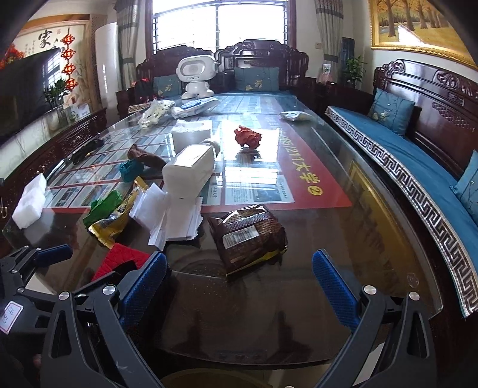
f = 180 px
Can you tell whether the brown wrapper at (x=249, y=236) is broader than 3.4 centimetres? yep
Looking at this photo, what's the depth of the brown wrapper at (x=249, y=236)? 0.173 metres
